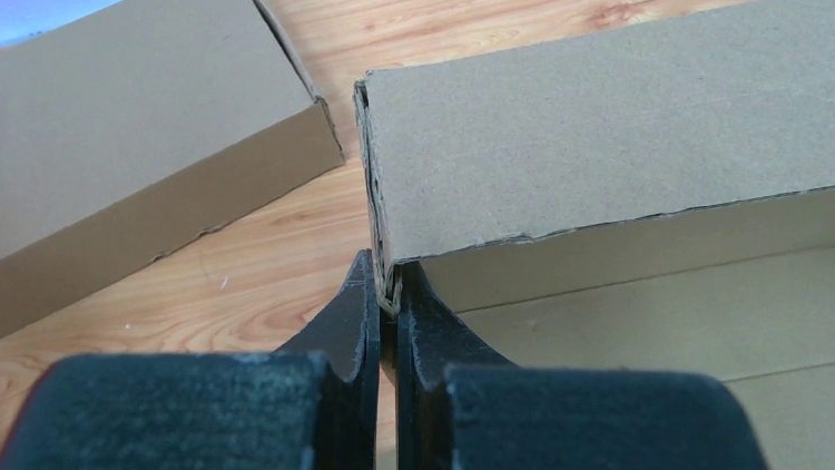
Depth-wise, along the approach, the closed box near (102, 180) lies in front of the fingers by 10 centimetres.
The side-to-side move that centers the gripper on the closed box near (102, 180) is 17 centimetres left.
